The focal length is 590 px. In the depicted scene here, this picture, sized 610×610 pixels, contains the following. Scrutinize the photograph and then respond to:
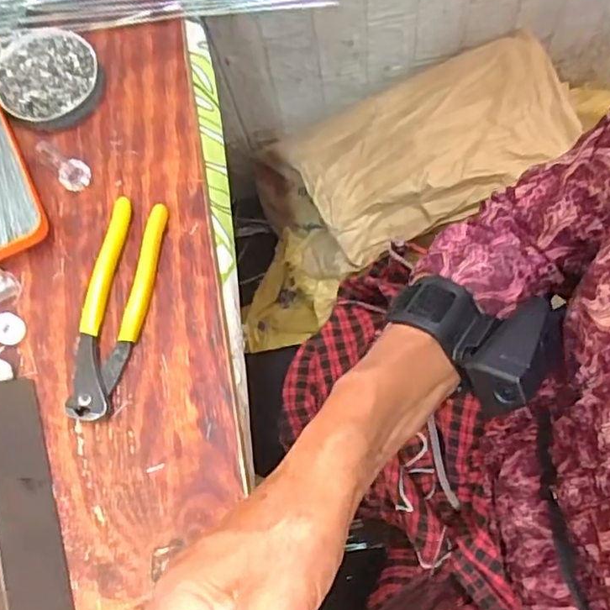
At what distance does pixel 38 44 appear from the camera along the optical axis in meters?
0.538

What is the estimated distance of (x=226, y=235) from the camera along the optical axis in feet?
1.643

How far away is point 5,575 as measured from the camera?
375 millimetres

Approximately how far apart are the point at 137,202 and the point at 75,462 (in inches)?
8.01

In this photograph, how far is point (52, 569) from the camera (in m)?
0.389

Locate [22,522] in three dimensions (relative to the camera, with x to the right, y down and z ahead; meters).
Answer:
(-0.186, 0.147, 0.393)

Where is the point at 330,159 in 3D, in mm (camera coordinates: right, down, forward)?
(45, -218, 977)

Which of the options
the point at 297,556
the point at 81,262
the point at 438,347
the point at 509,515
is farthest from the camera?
the point at 81,262

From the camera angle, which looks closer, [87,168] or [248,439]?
[248,439]

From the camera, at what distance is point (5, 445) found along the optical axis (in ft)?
1.340

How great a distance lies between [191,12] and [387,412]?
41.9cm

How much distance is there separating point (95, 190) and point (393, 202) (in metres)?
0.509

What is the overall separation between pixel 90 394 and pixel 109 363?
2.6 centimetres

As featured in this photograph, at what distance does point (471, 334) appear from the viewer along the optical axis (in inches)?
12.45

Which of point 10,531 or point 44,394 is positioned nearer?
point 10,531

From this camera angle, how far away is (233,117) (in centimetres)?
110.8

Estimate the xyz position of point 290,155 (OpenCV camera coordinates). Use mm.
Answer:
(-17, -222, 980)

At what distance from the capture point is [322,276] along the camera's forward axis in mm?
987

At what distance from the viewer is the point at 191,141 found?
1.651ft

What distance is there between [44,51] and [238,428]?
1.138 feet

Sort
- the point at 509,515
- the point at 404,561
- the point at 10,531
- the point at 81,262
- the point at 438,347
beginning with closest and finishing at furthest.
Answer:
the point at 438,347, the point at 10,531, the point at 509,515, the point at 81,262, the point at 404,561

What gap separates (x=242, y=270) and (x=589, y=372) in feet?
3.290

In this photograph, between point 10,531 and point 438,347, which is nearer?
point 438,347
